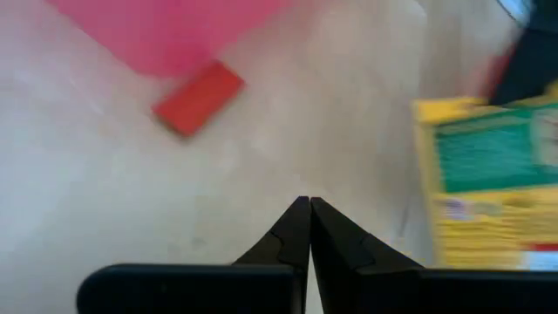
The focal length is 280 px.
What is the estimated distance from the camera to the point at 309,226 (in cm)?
7.9

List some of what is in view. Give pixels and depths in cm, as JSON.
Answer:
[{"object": "red block", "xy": [198, 98], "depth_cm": 14.5}]

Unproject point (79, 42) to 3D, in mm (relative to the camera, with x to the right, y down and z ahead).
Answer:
(-96, -56, 132)

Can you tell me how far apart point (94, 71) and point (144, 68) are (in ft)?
0.071

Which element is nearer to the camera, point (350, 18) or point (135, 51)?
point (135, 51)

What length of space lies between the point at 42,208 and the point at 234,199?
0.236 feet

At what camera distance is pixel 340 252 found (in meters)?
0.065

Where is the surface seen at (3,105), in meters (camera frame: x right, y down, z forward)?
(-0.109, -0.022, 0.110)

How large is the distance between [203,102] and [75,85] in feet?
0.182

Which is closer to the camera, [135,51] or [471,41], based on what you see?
[135,51]

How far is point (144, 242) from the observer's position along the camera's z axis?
0.111 metres

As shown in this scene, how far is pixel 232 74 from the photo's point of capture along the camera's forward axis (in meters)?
0.161

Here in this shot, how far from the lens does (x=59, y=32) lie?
130 mm

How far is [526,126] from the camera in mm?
118

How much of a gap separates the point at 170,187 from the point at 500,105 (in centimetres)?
15.3

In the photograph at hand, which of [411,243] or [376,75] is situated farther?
[376,75]

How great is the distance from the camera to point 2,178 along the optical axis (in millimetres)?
100

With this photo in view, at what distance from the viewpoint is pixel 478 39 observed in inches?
13.36
